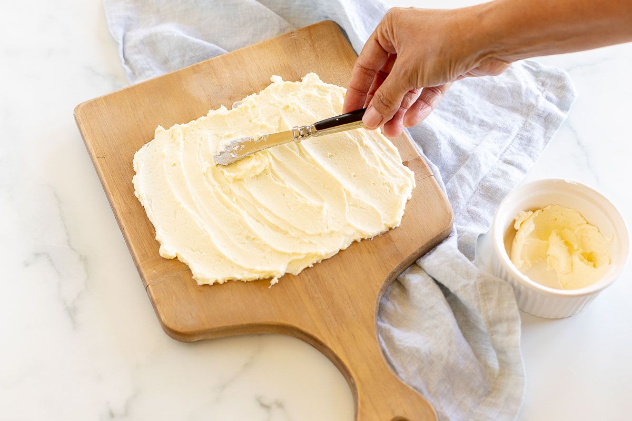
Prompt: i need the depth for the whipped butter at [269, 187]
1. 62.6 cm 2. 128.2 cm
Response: 1. 62.6 cm

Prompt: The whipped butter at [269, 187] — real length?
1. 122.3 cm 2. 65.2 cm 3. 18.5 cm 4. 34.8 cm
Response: 3. 18.5 cm

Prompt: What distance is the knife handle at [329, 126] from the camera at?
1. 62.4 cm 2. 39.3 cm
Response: 1. 62.4 cm

